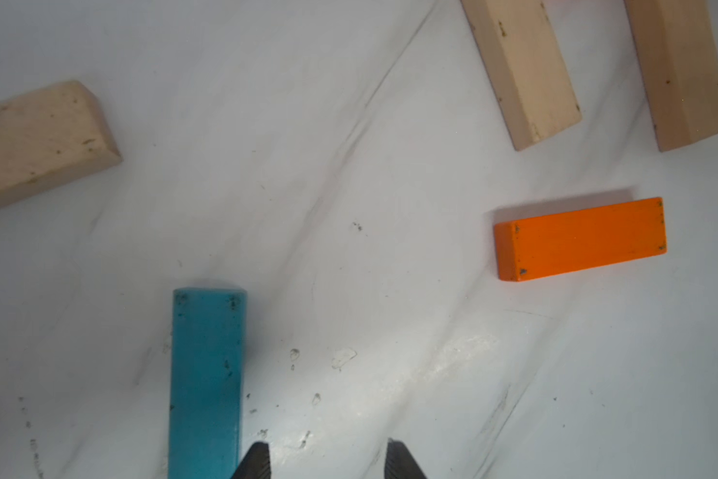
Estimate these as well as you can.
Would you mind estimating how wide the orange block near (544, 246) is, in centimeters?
About 2.7 centimeters.
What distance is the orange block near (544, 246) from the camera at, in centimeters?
I'd estimate 15.9 centimeters.
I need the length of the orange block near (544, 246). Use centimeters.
It comes to about 8.9 centimeters.
